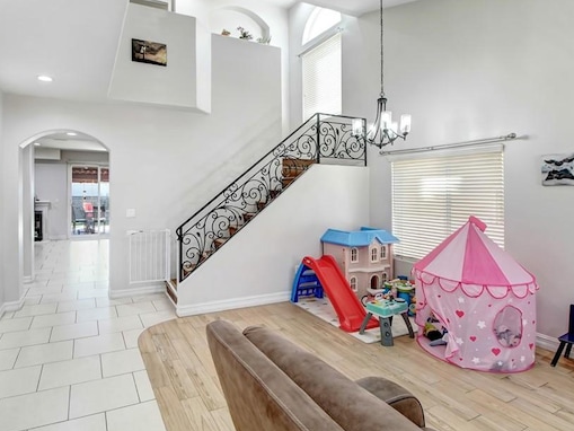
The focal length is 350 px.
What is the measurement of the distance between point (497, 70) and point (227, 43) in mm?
4242

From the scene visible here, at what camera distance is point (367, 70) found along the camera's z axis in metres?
5.97

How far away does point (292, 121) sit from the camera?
7761mm

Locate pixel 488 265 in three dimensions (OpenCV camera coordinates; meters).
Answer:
(1.85, 0.47, 3.37)

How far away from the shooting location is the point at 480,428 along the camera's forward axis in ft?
8.15

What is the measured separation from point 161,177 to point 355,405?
16.9 feet

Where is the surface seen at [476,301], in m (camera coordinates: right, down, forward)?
(1.71, 0.79, 3.29)

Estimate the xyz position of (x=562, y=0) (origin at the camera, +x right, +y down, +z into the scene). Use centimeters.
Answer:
(269, -211, 370)

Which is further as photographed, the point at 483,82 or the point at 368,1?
the point at 368,1

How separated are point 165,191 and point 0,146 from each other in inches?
87.7

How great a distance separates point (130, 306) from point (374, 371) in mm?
3463

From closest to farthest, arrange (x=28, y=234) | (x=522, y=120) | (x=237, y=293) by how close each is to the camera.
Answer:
(x=522, y=120) < (x=237, y=293) < (x=28, y=234)

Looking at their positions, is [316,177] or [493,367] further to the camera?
[316,177]

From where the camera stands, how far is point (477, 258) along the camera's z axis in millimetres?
3444

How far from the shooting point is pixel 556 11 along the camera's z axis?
148 inches

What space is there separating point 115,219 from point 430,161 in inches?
186

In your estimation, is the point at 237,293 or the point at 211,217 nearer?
the point at 237,293

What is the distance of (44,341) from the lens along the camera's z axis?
141 inches

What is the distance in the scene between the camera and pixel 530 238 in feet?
13.1

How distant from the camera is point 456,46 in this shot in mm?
4686

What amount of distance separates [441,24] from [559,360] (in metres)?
4.20

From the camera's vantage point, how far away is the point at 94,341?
364cm

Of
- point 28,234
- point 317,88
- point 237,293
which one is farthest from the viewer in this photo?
point 317,88
